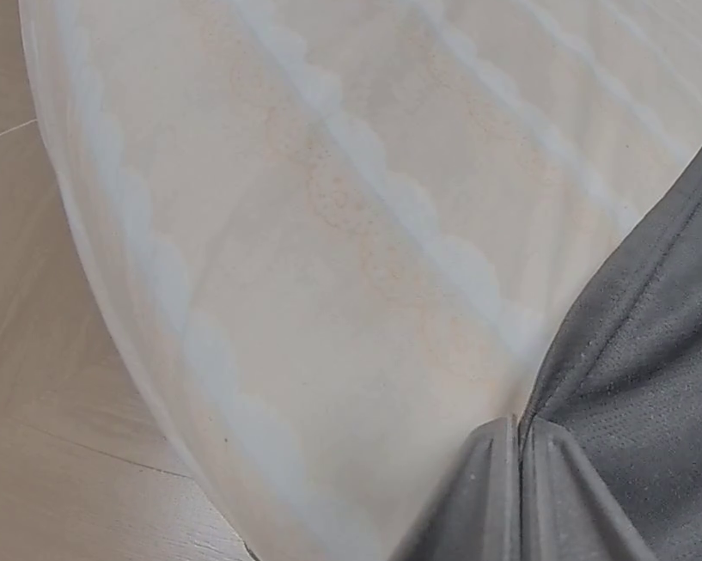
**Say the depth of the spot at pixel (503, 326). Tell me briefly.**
Maybe 13.1 centimeters.

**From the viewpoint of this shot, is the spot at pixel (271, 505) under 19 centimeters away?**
yes

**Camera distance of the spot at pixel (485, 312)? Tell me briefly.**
About 13.2 centimeters from the camera.

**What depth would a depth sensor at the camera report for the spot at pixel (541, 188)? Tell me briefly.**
Estimated at 15.5 centimeters.

